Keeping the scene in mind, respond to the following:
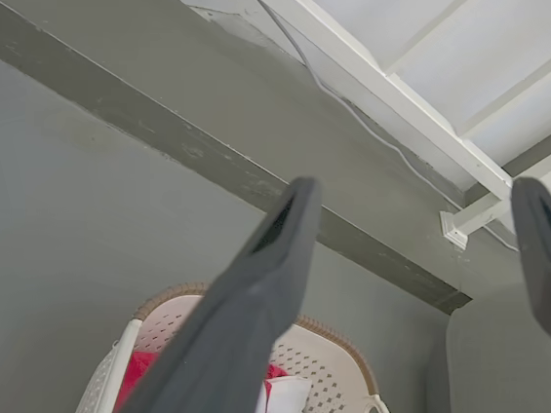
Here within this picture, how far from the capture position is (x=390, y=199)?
89.4 cm

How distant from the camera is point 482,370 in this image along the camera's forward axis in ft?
2.08

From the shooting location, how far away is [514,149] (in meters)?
1.05

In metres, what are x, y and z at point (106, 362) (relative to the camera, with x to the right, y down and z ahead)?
(-0.129, 0.122, 0.424)

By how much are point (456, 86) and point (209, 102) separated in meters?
0.56

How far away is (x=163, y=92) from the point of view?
2.223 feet

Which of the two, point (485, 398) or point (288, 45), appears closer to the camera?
point (485, 398)

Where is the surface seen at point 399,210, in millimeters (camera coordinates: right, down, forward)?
(234, 10, 895)

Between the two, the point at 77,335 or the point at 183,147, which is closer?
the point at 77,335

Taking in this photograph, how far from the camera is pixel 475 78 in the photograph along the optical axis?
3.123 feet

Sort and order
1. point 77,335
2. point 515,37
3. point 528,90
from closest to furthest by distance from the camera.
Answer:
point 77,335
point 528,90
point 515,37

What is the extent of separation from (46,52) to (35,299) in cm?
29.4

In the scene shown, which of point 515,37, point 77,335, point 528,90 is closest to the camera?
point 77,335

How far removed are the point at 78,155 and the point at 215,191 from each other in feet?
0.60

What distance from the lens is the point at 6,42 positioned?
629 mm

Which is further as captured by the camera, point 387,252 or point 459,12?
point 387,252

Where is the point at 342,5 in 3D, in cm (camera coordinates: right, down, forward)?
(12.5, -39.3, 89.6)

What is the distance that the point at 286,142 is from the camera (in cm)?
78.7

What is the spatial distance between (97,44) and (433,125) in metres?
0.50

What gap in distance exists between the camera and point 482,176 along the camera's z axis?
83.1 centimetres

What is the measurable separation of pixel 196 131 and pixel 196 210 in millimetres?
111

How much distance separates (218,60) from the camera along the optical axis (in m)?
0.79
